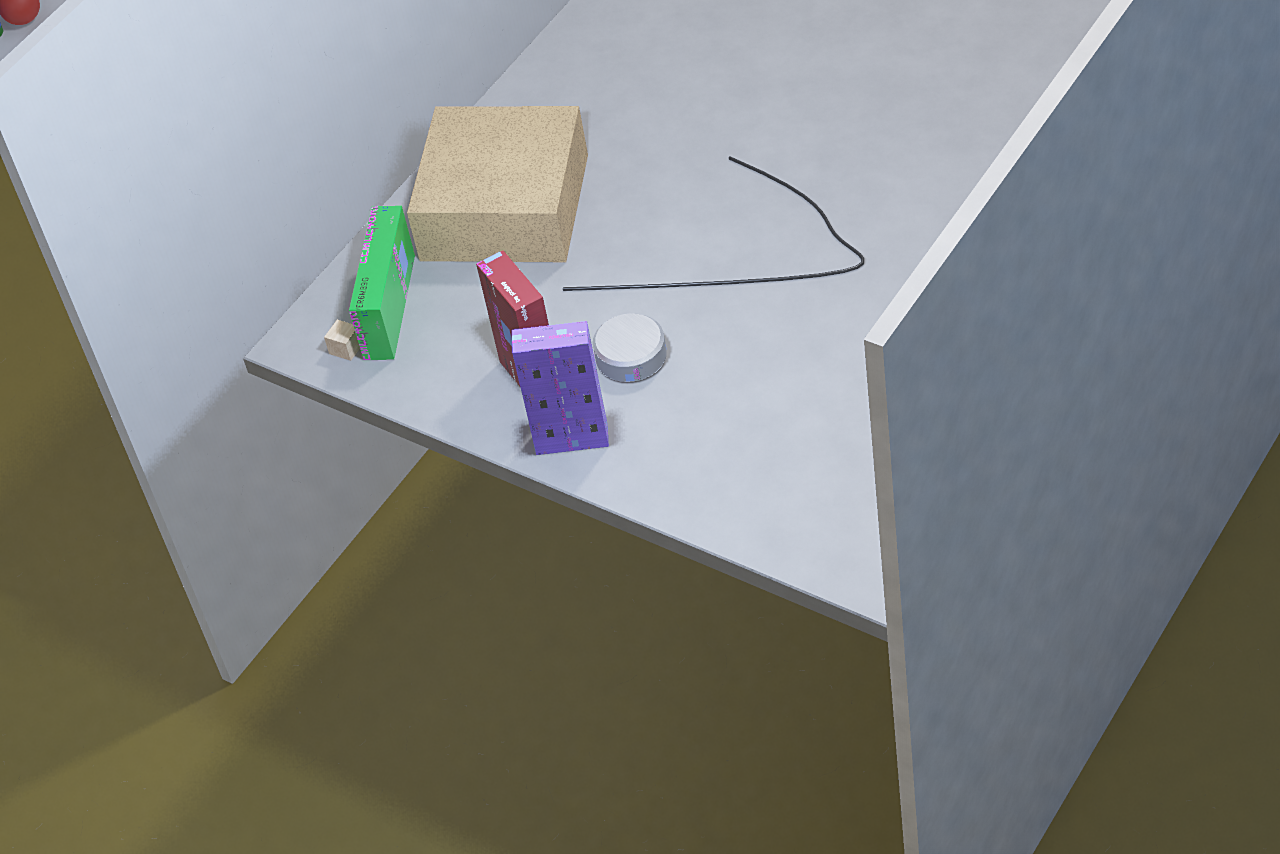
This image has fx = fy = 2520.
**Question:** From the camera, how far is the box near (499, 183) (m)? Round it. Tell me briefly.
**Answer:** The camera is 3.1 m from the box near (499, 183).

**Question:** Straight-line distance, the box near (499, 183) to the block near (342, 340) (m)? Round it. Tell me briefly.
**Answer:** approx 0.3 m

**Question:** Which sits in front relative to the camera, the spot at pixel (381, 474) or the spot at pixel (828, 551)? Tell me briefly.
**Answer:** The spot at pixel (828, 551) sits closer.

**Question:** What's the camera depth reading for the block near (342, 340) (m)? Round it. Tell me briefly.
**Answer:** Somewhere near 3.0 m.

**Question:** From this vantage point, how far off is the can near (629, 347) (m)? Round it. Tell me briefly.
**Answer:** It's roughly 3.0 m from the lens.

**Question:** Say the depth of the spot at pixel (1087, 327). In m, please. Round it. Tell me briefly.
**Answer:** Approximately 2.9 m.

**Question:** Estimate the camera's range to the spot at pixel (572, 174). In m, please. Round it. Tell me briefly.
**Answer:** 3.1 m from the camera.

